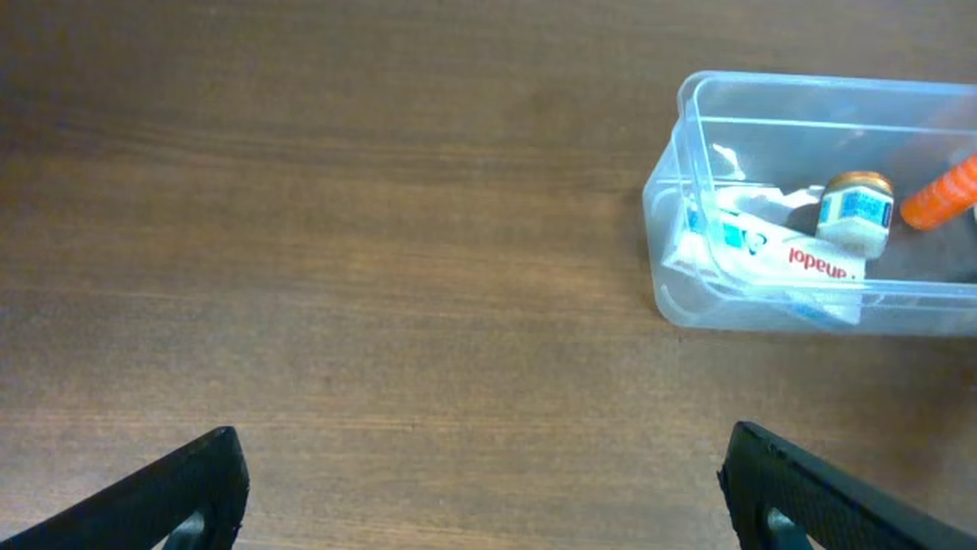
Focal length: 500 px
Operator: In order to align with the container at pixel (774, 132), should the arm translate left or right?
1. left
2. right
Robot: 2
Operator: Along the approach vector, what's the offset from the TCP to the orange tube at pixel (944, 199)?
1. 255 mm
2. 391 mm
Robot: 1
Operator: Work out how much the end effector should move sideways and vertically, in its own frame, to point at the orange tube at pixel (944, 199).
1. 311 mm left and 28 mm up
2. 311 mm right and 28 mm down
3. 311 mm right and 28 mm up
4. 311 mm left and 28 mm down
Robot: 2
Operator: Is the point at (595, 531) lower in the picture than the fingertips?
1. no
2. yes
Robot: 2
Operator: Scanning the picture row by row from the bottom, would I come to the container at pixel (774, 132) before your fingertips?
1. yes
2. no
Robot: 2
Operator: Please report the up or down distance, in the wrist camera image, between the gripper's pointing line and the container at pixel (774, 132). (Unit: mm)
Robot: 16 mm up
